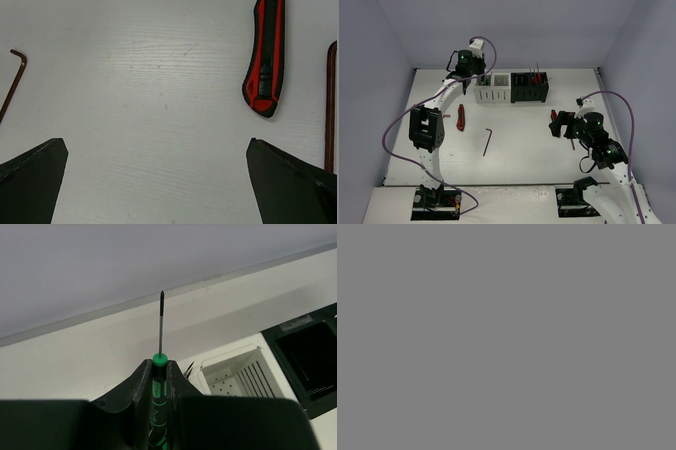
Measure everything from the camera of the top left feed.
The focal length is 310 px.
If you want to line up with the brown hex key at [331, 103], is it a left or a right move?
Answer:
right
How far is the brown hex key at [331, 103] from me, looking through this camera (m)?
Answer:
0.312
